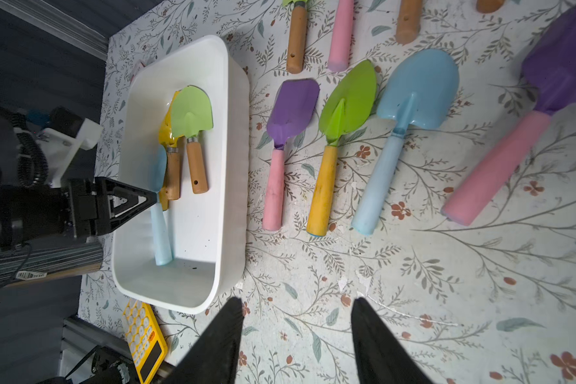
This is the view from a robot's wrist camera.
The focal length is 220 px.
The light blue shovel near column 424, row 81 sits on which side of the fingers, left or right? Reply in plain English. Answer: To bring the tool in line with the light blue shovel near column 424, row 81, nudge it right.
The white storage box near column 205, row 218 sits on which side of the fingers, left or right? Reply in plain English. Answer: To bring the tool in line with the white storage box, nudge it left.
Quick check: fingertips to the white storage box, along the approach axis, how far? Reply in plain English. Answer: Moving straight along its axis, the tool tip reaches the level of the white storage box after 24.2cm.
